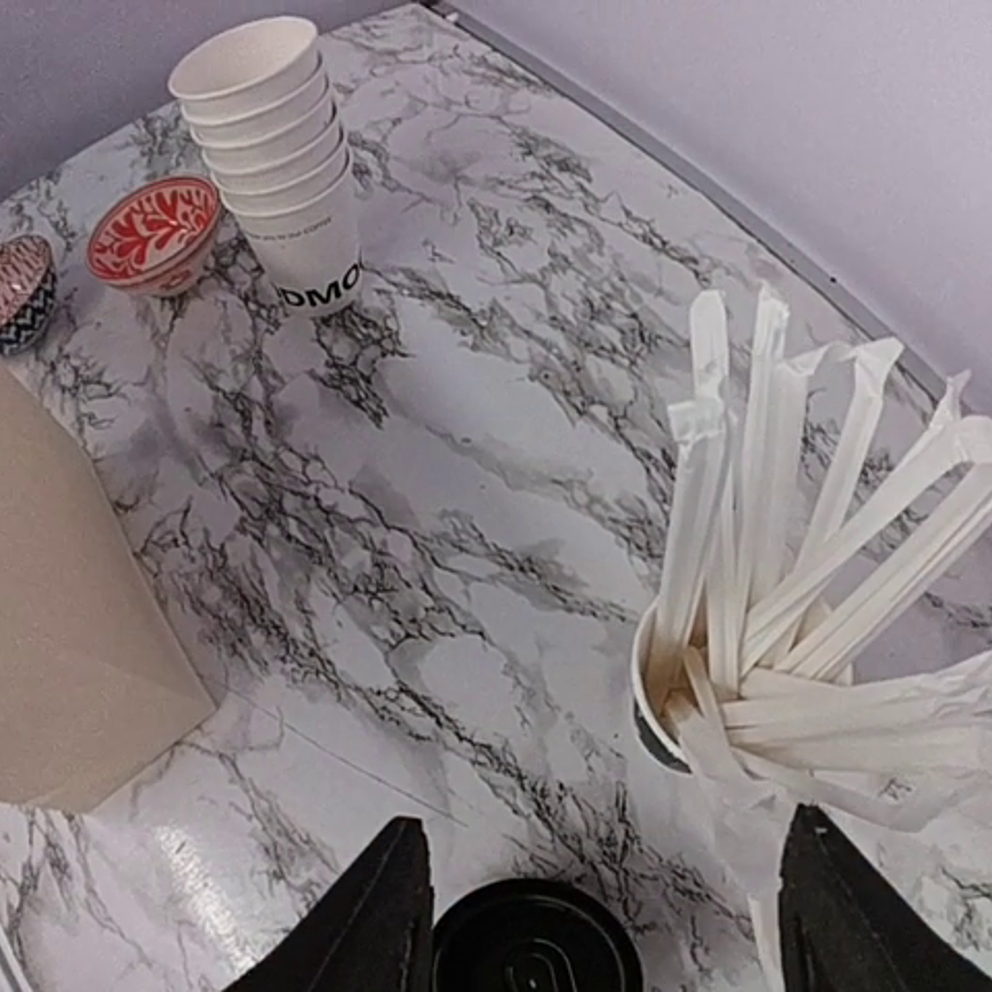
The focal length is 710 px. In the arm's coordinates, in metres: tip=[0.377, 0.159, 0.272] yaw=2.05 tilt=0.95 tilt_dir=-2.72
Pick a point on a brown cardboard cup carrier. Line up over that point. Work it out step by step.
Brown cardboard cup carrier: at (75, 683)
Spot straight below the gripper: (562, 848)
Error right in the picture ≈ -0.205 m
Error up in the picture ≈ 0.044 m
Picture right, in the arm's axes = (cos(yaw), sin(yaw)) = (cos(2.05), sin(2.05)) = (-0.461, 0.887)
Picture up, in the arm's axes = (-sin(yaw), cos(yaw)) = (-0.887, -0.461)
Move = error right × picture right + error up × picture up = -0.205 × (-0.461, 0.887) + 0.044 × (-0.887, -0.461) = (0.055, -0.202) m
Goal = tip + move = (0.377, 0.159) + (0.055, -0.202) = (0.432, -0.043) m
Distance to move = √(0.055² + (-0.202)²) = 0.209 m
Lined up already (within 0.02 m)? 0.209 ≥ 0.02, so no
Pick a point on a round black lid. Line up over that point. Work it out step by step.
Round black lid: at (521, 935)
Spot straight below the gripper: (562, 848)
Error right in the picture ≈ -0.018 m
Error up in the picture ≈ -0.038 m
Picture right, in the arm's axes = (cos(yaw), sin(yaw)) = (cos(2.05), sin(2.05)) = (-0.461, 0.887)
Picture up, in the arm's axes = (-sin(yaw), cos(yaw)) = (-0.887, -0.461)
Move = error right × picture right + error up × picture up = -0.018 × (-0.461, 0.887) + (-0.038) × (-0.887, -0.461) = (0.042, 0.002) m
Goal = tip + move = (0.377, 0.159) + (0.042, 0.002) = (0.419, 0.161) m
Distance to move = √(0.042² + 0.002²) = 0.042 m
Lined up already (within 0.02 m)? 0.042 ≥ 0.02, so no
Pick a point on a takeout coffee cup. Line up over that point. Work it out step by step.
Takeout coffee cup: at (306, 246)
Spot straight below the gripper: (562, 848)
Error right in the picture ≈ -0.166 m
Error up in the picture ≈ 0.327 m
Picture right, in the arm's axes = (cos(yaw), sin(yaw)) = (cos(2.05), sin(2.05)) = (-0.461, 0.887)
Picture up, in the arm's axes = (-sin(yaw), cos(yaw)) = (-0.887, -0.461)
Move = error right × picture right + error up × picture up = -0.166 × (-0.461, 0.887) + 0.327 × (-0.887, -0.461) = (-0.214, -0.298) m
Goal = tip + move = (0.377, 0.159) + (-0.214, -0.298) = (0.163, -0.139) m
Distance to move = √((-0.214)² + (-0.298)²) = 0.367 m
Lined up already (within 0.02 m)? 0.367 ≥ 0.02, so no
